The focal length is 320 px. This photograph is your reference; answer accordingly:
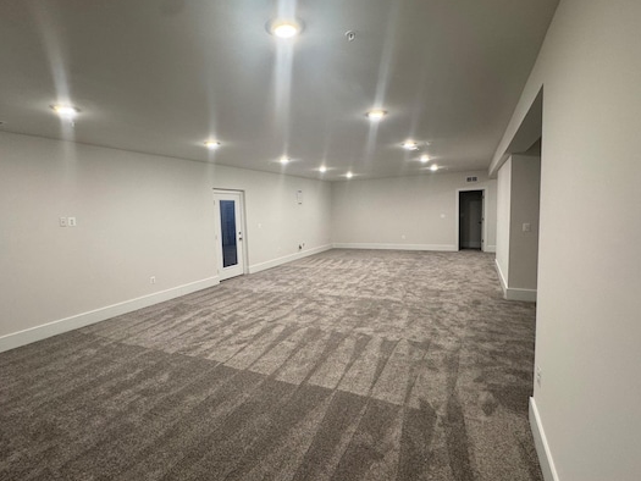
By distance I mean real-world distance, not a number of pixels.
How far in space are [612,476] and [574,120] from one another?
1369 mm

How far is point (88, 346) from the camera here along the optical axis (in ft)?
11.6

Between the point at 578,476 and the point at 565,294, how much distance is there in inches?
29.6

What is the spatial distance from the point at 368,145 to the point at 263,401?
4.11 meters

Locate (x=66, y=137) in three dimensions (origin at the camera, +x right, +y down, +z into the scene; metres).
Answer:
(-3.23, -1.31, 3.81)

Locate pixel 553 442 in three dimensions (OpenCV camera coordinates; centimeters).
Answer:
(121, 106, 175)

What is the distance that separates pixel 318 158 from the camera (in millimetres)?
6180

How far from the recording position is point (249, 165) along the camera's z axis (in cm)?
684

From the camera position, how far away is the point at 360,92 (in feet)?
9.09

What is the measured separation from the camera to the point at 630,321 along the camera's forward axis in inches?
38.6

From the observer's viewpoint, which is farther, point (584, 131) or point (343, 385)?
point (343, 385)

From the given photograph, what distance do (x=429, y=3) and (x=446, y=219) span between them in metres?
9.19

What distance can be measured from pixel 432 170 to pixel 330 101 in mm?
6998

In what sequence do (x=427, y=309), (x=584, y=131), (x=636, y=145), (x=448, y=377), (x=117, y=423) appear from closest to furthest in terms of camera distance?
(x=636, y=145) → (x=584, y=131) → (x=117, y=423) → (x=448, y=377) → (x=427, y=309)

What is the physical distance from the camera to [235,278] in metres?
7.02

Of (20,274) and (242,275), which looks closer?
(20,274)

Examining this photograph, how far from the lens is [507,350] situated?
334cm

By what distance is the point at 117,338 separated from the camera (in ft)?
12.3

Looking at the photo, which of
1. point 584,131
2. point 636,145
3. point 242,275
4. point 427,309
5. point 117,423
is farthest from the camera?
point 242,275

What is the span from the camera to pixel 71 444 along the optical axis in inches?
79.4

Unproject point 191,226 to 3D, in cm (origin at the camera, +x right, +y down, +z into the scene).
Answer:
(-250, -27, 592)

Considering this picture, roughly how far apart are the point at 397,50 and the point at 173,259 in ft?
16.3

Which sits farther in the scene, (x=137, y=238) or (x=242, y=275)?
(x=242, y=275)
